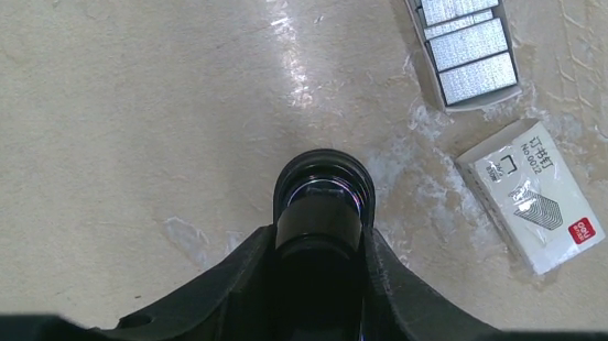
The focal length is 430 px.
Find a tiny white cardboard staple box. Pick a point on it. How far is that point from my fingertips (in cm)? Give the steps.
Where the fingertips would meet: at (318, 239), depth ≈ 14.8 cm
Tiny white cardboard staple box: at (522, 180), depth ≈ 16.0 cm
Forward = object depth - fingertip depth = 16.0 - 14.8 = 1.2 cm
Right of the fingertips ≈ 7.6 cm
Down from the fingertips ≈ -2.0 cm
Total distance = √(forward² + right² + down²) = √(1.2² + 7.6² + (-2.0)²) = 7.9 cm
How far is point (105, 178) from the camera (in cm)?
18.2
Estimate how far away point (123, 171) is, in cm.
18.2
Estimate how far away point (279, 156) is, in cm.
17.9
